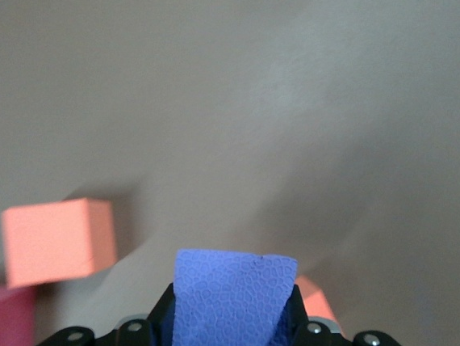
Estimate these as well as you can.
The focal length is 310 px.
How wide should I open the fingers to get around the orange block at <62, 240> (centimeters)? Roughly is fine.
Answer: It's about 6 centimeters across.
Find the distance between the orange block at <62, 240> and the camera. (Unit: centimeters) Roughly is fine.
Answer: Close to 24 centimeters.
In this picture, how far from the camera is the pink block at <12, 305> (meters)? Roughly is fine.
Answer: It's about 0.26 meters away.
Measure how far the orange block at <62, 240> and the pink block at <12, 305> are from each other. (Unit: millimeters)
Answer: It comes to 83 millimeters.
